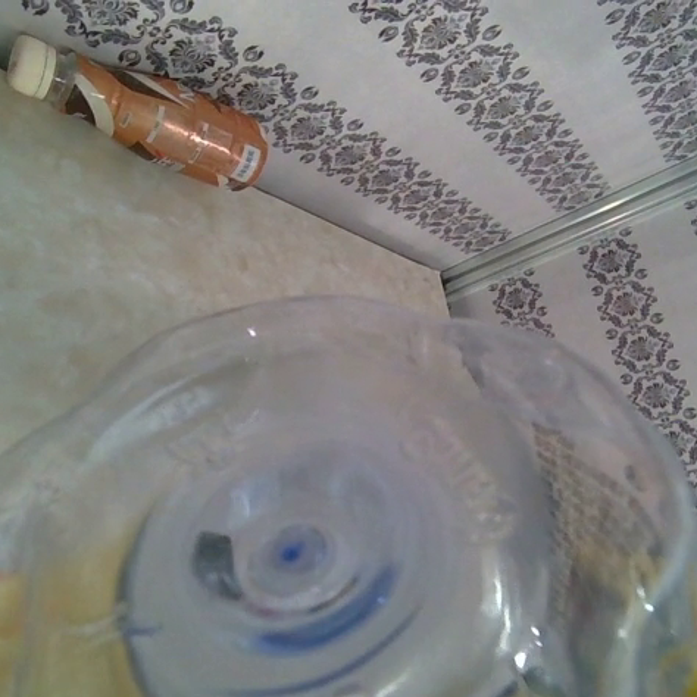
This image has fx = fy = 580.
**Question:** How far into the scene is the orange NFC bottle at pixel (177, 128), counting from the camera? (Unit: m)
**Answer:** 0.387 metres.

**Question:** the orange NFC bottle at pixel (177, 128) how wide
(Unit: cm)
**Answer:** 4.6 centimetres.

